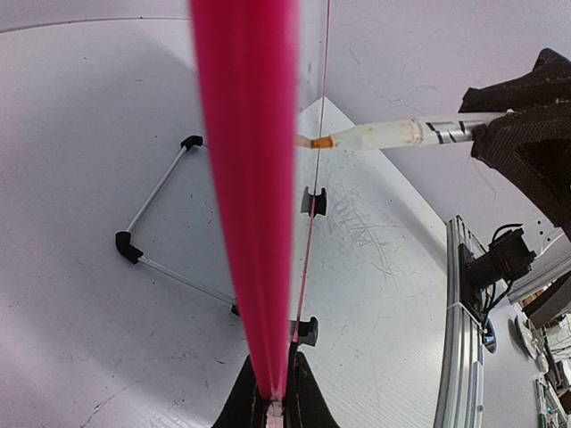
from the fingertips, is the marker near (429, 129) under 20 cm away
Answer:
Yes
